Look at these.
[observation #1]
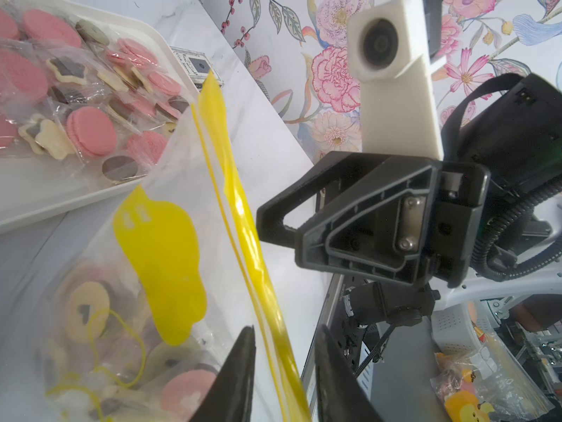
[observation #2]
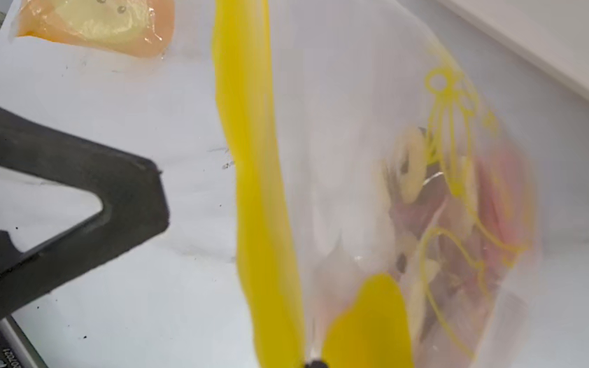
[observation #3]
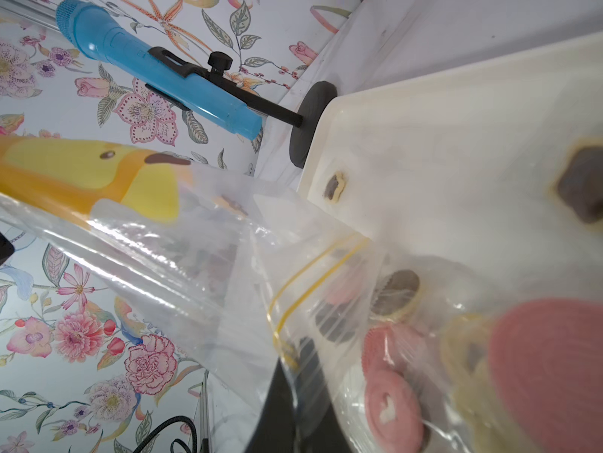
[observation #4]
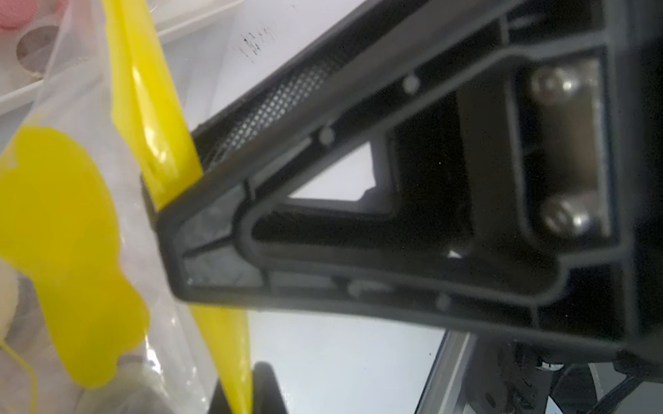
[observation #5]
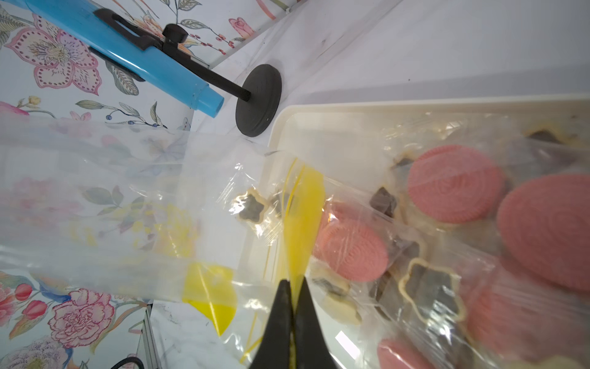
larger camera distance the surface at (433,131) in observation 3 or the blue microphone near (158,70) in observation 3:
blue microphone near (158,70) in observation 3
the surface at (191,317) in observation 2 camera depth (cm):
32
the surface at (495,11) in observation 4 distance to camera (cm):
7
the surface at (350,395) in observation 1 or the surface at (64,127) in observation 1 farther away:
surface at (64,127) in observation 1
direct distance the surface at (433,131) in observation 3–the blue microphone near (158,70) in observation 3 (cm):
25
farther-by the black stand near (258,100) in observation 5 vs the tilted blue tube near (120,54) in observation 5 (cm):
12
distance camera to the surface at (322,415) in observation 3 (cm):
7
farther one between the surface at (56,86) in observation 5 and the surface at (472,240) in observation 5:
surface at (56,86) in observation 5
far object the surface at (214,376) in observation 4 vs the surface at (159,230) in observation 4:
surface at (214,376) in observation 4
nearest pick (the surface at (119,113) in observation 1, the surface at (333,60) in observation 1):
surface at (119,113) in observation 1
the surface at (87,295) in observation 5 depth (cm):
57
